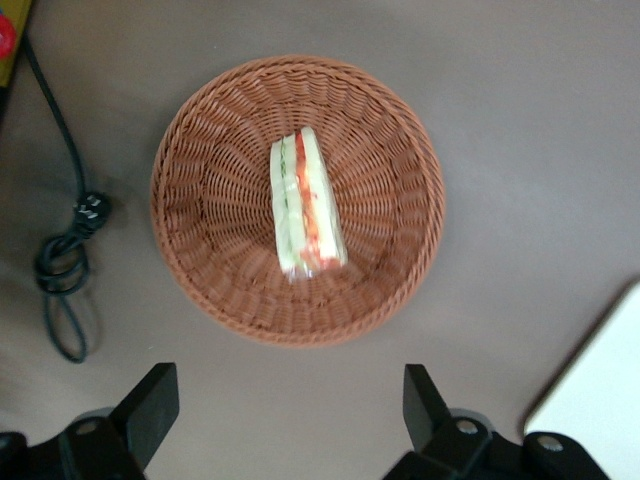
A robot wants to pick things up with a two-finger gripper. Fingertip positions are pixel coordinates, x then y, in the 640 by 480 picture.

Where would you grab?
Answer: [[66, 202], [98, 253]]

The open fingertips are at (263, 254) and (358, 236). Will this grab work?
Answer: Yes

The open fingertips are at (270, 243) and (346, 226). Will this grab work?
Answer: Yes

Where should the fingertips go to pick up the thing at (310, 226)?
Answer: [[261, 231], [346, 204]]

